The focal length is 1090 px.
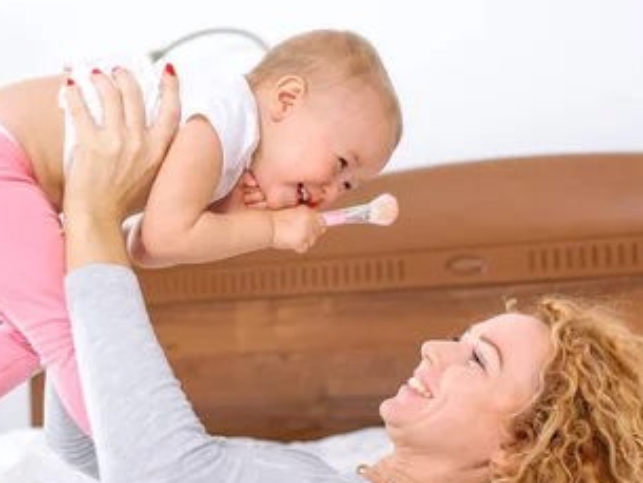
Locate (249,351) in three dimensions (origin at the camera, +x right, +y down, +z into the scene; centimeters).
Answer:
(-16, 24, 236)

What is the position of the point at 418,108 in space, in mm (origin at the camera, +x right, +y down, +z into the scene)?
(211, -290, 2402)

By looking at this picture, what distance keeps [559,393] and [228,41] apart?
5.32ft

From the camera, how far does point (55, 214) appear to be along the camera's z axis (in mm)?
1198

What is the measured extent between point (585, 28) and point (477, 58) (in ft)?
0.75

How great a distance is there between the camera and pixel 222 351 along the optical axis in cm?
239

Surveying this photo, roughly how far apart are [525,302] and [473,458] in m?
0.96

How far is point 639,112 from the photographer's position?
2200 mm

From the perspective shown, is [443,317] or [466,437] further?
[443,317]

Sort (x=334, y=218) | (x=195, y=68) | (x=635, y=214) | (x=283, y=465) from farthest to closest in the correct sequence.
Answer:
(x=195, y=68) > (x=635, y=214) > (x=334, y=218) > (x=283, y=465)

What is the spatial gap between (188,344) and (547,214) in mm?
841

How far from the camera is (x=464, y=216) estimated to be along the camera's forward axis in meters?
2.18

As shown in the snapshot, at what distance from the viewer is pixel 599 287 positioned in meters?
2.08

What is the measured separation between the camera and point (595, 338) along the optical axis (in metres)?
1.21

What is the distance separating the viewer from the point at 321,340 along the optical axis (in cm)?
229

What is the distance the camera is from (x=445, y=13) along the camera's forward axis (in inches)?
93.8

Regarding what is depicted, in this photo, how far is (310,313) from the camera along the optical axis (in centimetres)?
231

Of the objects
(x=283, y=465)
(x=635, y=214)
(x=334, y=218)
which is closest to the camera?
(x=283, y=465)

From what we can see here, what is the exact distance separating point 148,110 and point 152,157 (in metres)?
0.12

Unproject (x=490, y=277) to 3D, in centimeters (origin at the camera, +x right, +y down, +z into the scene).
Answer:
(33, 7, 215)

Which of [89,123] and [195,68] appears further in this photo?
[195,68]

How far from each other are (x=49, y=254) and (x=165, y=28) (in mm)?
1632

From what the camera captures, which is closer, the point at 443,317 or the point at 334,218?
the point at 334,218
